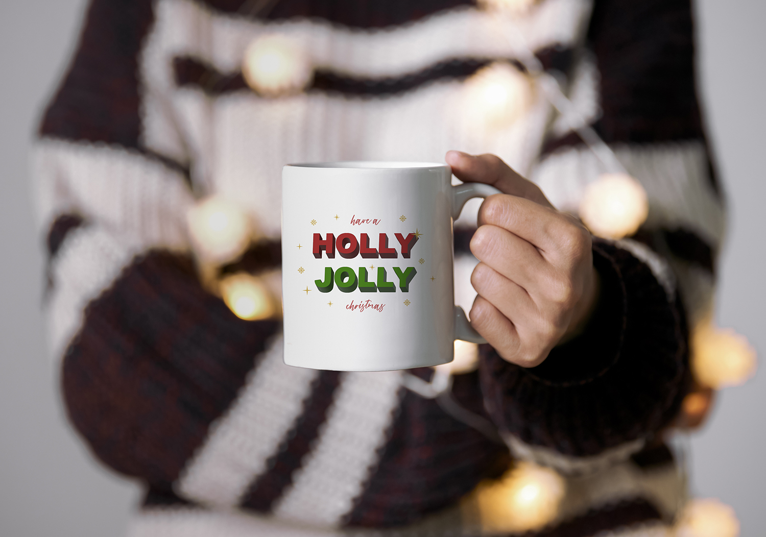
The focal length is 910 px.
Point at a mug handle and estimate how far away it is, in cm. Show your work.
Pixel: (456, 209)
Edge pixels: (464, 339), (469, 183)
Apparent size = √((469 - 464)² + (339 - 183)²) = 156 px
Actual size ≈ 7.5 cm
Distance from the camera = focal length × actual size / apparent size = 910 × 7.5 / 156 = 43.8 cm
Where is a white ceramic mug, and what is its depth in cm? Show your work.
Pixel: (370, 264)
Edge pixels: (367, 370), (375, 163)
Apparent size = √((375 - 367)² + (370 - 163)²) = 207 px
Actual size ≈ 9.6 cm
Distance from the camera = focal length × actual size / apparent size = 910 × 9.6 / 207 = 42.2 cm
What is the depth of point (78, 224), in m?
0.630
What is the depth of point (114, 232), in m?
0.639
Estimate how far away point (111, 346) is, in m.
0.605
